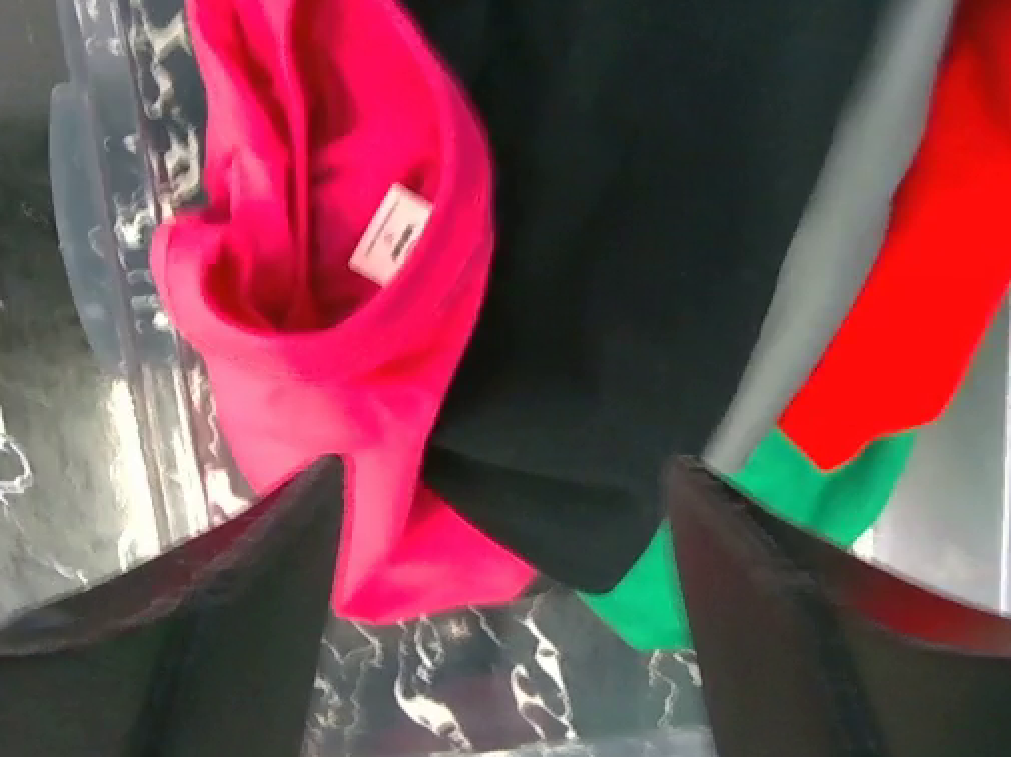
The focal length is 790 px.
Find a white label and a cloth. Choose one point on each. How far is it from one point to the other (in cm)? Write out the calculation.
White label: at (395, 229), depth: about 21.5 cm
Cloth: at (325, 285), depth: about 23.5 cm
Offset in the image plane: about 2.7 cm
Depth offset = 23.5 - 21.5 = 2.0 cm
Total distance = sqrt(offset in the image plane^2 + depth offset^2) = sqrt(2.7^2 + 2.0^2) = 3.4 cm
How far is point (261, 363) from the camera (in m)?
0.198
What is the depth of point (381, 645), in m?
0.367
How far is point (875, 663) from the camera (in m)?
0.060
